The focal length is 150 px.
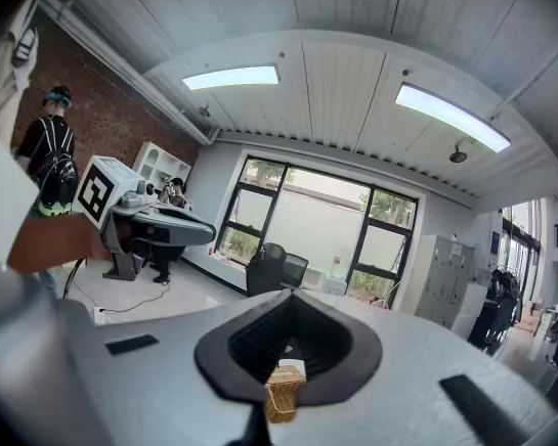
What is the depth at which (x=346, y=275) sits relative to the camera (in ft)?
8.17

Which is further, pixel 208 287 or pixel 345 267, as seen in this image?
pixel 208 287

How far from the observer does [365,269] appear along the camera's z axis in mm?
2470

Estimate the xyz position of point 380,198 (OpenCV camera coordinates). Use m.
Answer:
(1.905, -0.440, 2.546)

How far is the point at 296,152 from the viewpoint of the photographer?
104.79 inches

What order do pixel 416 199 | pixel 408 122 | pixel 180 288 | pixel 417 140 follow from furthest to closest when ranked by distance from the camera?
pixel 416 199 → pixel 180 288 → pixel 417 140 → pixel 408 122

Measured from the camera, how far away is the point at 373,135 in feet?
5.75

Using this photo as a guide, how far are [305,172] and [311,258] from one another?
167.9 cm

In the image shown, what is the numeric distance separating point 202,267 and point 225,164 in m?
2.14

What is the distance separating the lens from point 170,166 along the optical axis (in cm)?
251.7

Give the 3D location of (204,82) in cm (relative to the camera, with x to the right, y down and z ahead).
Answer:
(-87.3, -154.9, 126.9)

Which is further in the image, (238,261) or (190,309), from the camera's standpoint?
(238,261)

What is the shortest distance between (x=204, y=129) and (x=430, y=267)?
16.347 ft

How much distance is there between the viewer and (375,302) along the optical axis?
221.4cm

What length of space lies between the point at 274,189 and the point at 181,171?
6.404 ft

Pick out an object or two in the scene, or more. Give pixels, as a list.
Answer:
- box (283, 392)

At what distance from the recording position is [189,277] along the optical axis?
2521 mm

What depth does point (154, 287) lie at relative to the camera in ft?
5.91
